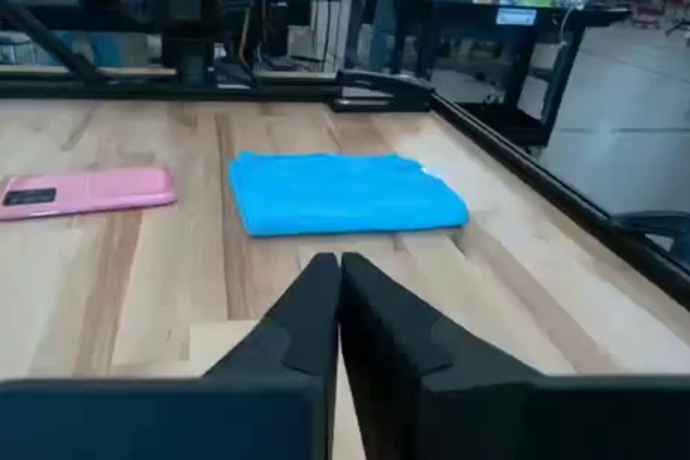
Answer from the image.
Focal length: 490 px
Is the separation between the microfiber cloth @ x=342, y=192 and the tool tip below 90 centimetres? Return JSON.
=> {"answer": true}
